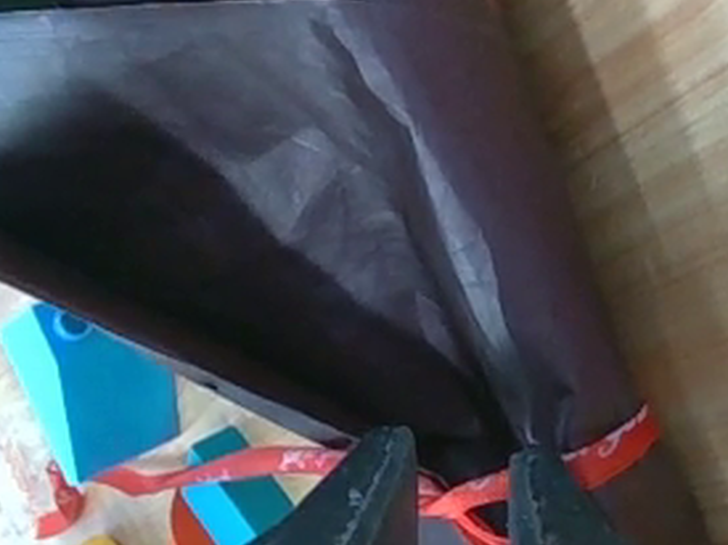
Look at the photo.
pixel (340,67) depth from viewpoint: 0.144 meters.
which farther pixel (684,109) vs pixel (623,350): Pixel (623,350).
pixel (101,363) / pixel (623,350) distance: 0.171 meters.
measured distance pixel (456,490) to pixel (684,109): 0.062 meters.
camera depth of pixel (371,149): 0.150 meters.
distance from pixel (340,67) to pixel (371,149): 0.012 meters.
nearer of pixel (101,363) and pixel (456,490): Pixel (456,490).
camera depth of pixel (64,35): 0.157 meters.
